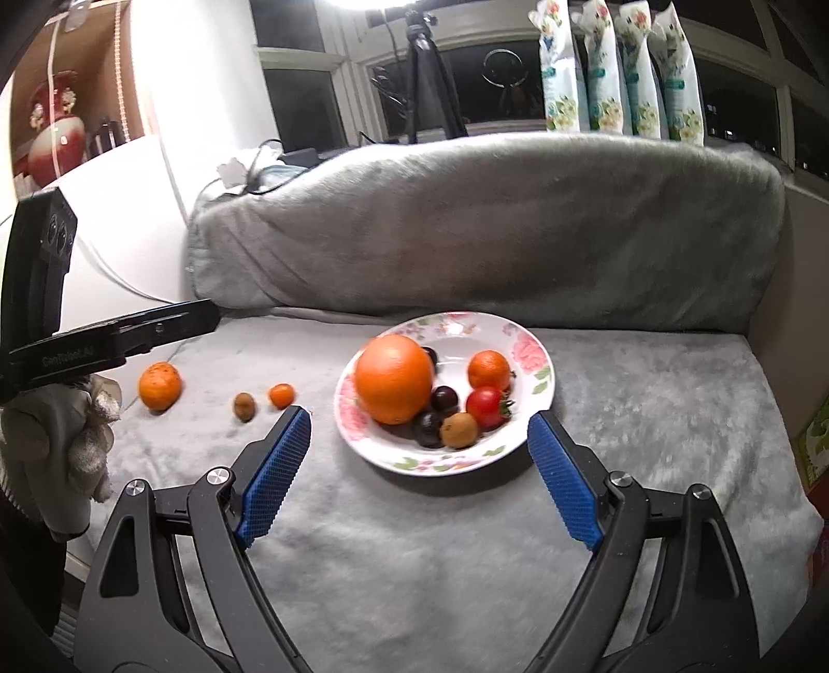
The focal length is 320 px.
Q1. How broad is the red tomato @ 487,405?
A1. 1.3 inches.

Q2. What's the camera depth reading for the red tomato @ 487,405?
A2. 8.7 inches.

Q3. What's farther from the viewpoint: the small brown fruit @ 459,430 or the floral plate @ 456,337?
A3. The floral plate.

Q4. In this picture, how far from the camera is the tripod @ 450,103?
A4. 12.5 inches.

Q5. How much is the distance from the small brown fruit @ 459,430 to the tripod @ 450,103?
A5. 14.2 inches.

